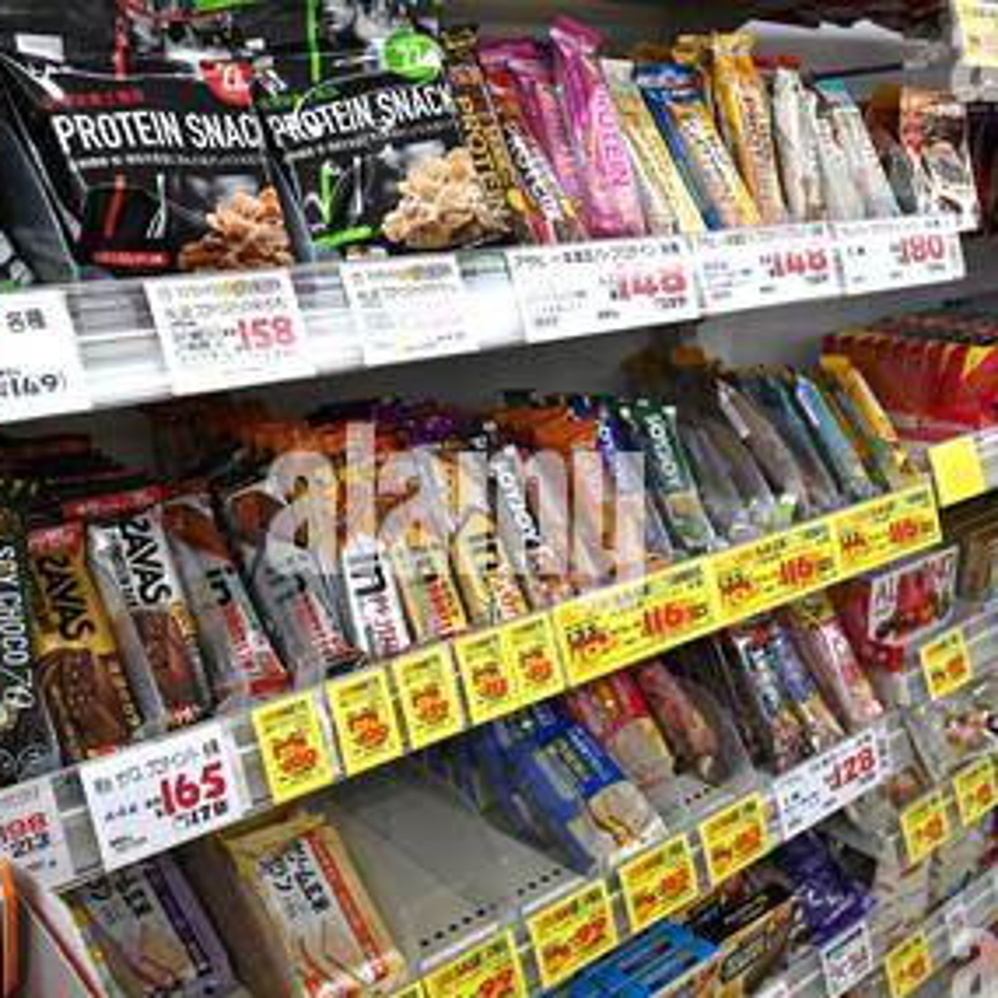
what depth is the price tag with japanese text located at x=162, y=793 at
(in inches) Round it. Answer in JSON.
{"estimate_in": 26}

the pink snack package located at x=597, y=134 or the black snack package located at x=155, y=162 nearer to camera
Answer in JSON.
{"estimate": "black snack package"}

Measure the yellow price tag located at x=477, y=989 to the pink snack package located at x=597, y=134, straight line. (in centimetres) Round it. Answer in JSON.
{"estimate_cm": 54}

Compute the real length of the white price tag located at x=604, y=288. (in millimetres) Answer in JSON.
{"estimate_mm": 106}

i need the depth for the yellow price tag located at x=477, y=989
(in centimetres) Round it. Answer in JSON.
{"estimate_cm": 80}

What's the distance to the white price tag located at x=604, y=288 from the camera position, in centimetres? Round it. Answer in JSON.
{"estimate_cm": 77}

